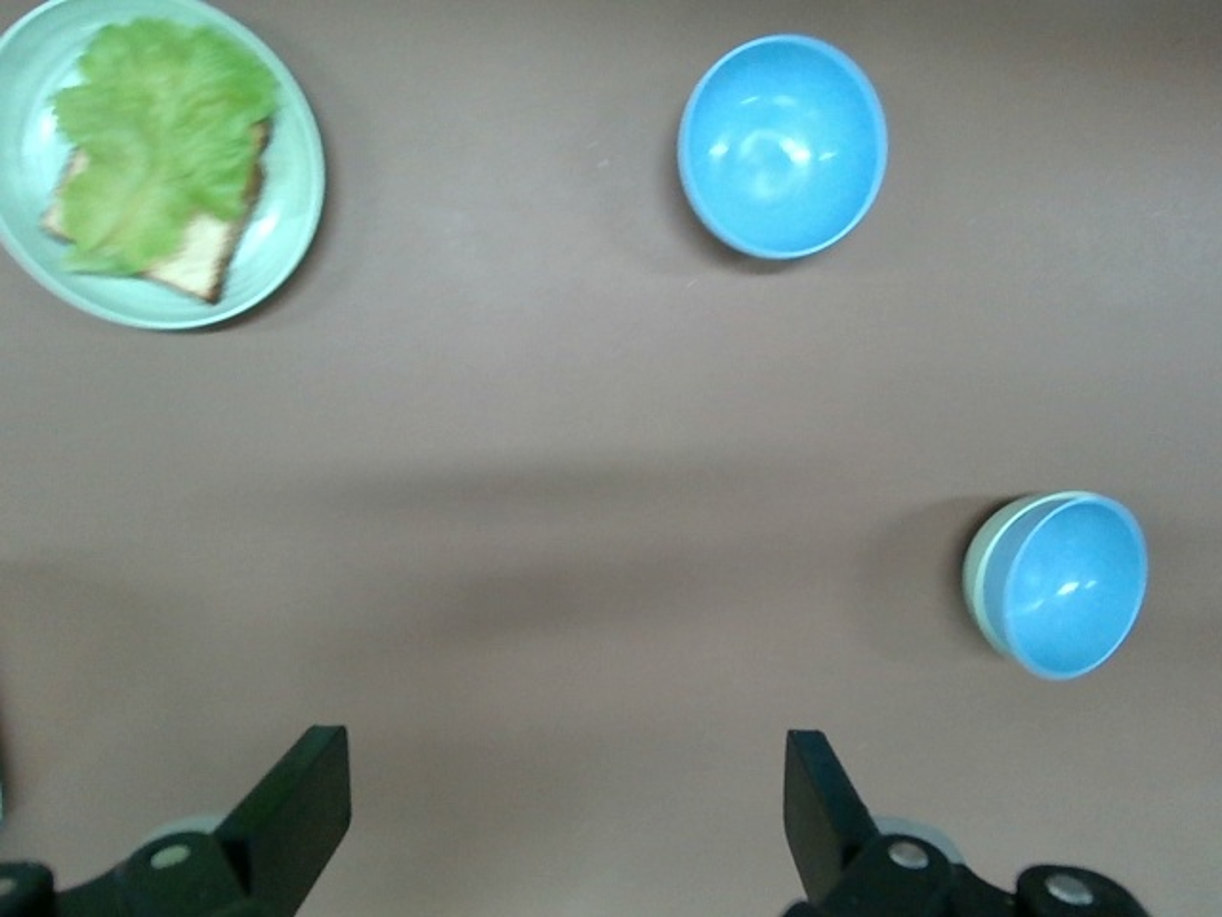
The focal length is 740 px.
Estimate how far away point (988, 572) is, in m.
0.545
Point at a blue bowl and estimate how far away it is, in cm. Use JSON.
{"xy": [783, 128], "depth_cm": 50.6}
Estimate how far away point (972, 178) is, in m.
0.540
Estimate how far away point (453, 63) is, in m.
0.485
